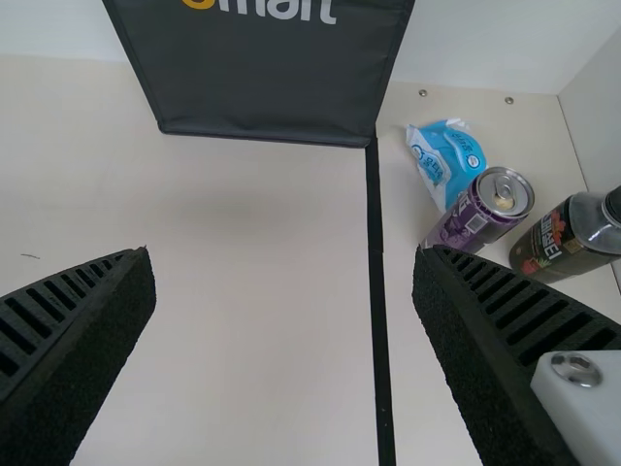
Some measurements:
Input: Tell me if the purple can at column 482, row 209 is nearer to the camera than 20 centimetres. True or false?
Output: False
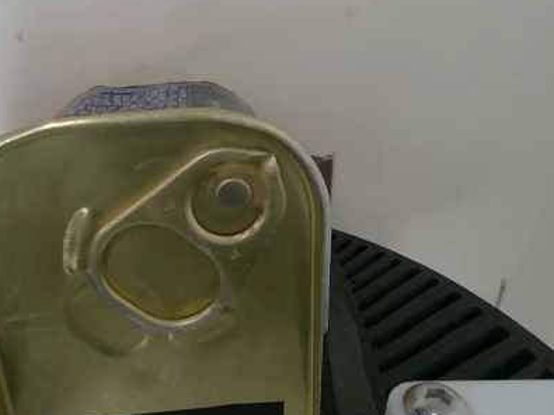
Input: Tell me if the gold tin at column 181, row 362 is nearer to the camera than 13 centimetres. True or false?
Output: True
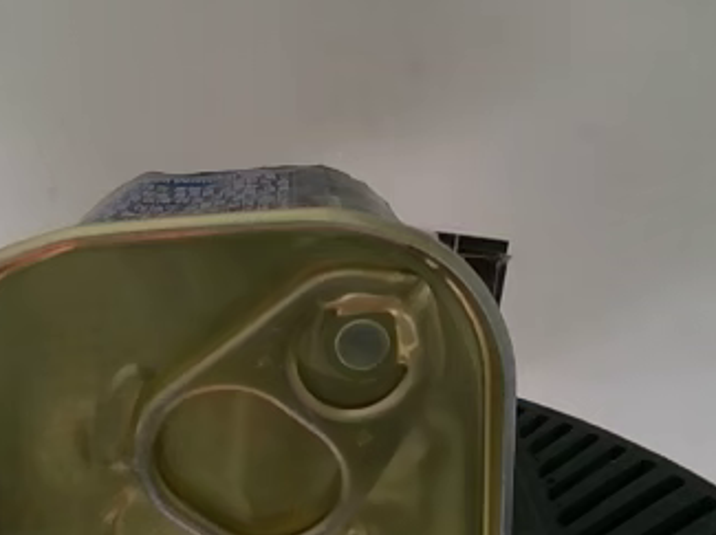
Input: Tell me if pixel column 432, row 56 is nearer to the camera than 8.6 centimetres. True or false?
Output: False
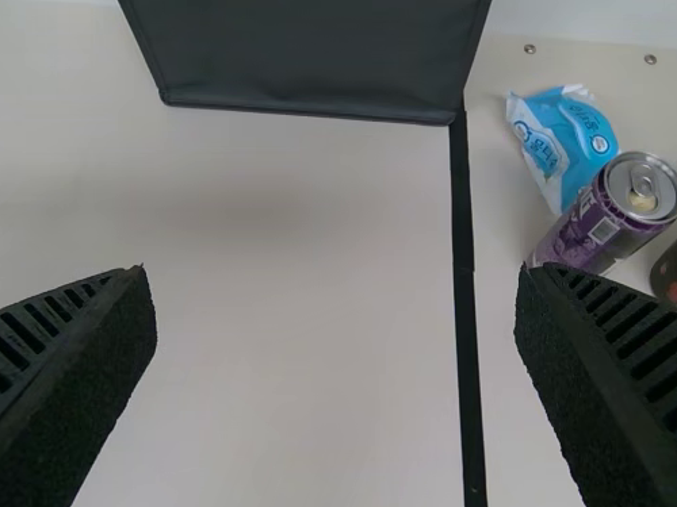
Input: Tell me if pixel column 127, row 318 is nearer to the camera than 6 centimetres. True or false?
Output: False
